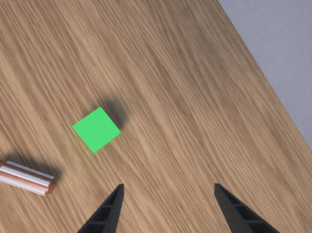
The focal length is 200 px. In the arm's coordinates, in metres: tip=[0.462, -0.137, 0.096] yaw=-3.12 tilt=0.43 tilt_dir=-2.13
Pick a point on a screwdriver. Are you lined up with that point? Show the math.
Screwdriver: pixel (26, 178)
Spot straight below the gripper: (135, 171)
Error right in the picture ≈ -0.122 m
Error up in the picture ≈ -0.002 m
Picture right, in the arm's axes = (cos(yaw), sin(yaw)) = (cos(-3.12), sin(-3.12)) = (-1.000, -0.022)
Picture up, in the arm's axes = (-sin(yaw), cos(yaw)) = (0.022, -1.000)
Move = error right × picture right + error up × picture up = -0.122 × (-1.000, -0.022) + (-0.002) × (0.022, -1.000) = (0.122, 0.005) m
Goal = tip + move = (0.462, -0.137) + (0.122, 0.005) = (0.584, -0.132) m
Length of the move = √(0.122² + 0.005²) = 0.122 m
Lined up (within 0.02 m)? 0.122 ≥ 0.02, so no
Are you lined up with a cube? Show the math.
Cube: pixel (96, 129)
Spot straight below the gripper: (135, 171)
Error right in the picture ≈ -0.051 m
Error up in the picture ≈ 0.050 m
Picture right, in the arm's axes = (cos(yaw), sin(yaw)) = (cos(-3.12), sin(-3.12)) = (-1.000, -0.022)
Picture up, in the arm's axes = (-sin(yaw), cos(yaw)) = (0.022, -1.000)
Move = error right × picture right + error up × picture up = -0.051 × (-1.000, -0.022) + 0.050 × (0.022, -1.000) = (0.052, -0.049) m
Goal = tip + move = (0.462, -0.137) + (0.052, -0.049) = (0.514, -0.186) m
Length of the move = √(0.052² + (-0.049)²) = 0.071 m
Lined up (within 0.02 m)? 0.071 ≥ 0.02, so no
